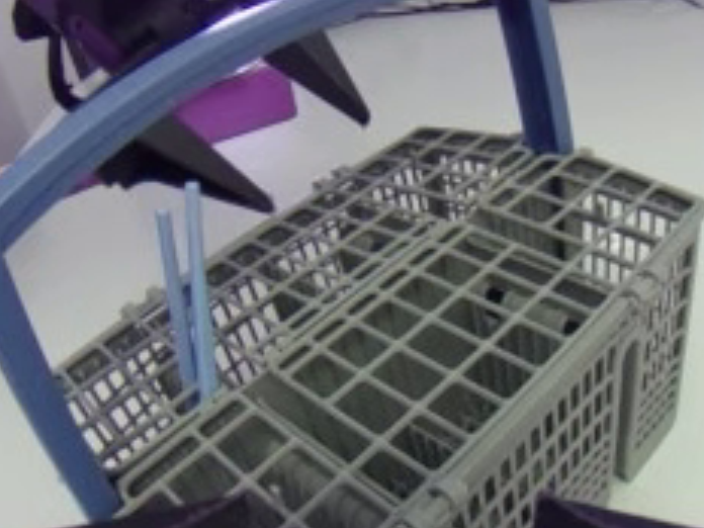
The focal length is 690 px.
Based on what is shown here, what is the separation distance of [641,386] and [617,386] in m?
0.024

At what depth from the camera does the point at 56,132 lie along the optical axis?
0.489 feet

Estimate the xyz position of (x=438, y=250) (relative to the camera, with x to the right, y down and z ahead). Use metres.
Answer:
(0.030, -0.005, 0.237)

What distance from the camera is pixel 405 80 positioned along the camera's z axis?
2.502 feet

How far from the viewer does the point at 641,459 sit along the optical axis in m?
0.270

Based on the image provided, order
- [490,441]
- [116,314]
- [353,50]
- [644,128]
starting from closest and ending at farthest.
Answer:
[490,441]
[116,314]
[644,128]
[353,50]

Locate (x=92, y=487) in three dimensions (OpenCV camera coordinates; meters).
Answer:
(-0.070, 0.057, 0.167)

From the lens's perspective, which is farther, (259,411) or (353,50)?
(353,50)

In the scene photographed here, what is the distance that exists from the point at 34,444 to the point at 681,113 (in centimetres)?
57.5

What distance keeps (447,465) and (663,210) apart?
12.7 cm

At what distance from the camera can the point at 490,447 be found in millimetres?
166

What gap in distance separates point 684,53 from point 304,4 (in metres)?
0.647

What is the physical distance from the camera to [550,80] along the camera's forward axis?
9.83 inches

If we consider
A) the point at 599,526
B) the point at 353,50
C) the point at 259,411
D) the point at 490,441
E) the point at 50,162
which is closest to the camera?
the point at 599,526

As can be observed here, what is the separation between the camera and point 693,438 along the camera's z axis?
283mm

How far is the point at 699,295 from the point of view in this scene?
36.0cm

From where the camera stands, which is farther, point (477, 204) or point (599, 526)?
point (477, 204)

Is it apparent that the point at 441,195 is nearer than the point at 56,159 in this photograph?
No

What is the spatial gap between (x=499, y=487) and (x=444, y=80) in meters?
0.626

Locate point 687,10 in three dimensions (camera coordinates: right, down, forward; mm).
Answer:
(443, -354, 811)

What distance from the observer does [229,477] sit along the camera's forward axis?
178 millimetres

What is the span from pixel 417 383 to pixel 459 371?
1.5 centimetres

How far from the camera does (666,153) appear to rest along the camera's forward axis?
0.500 meters
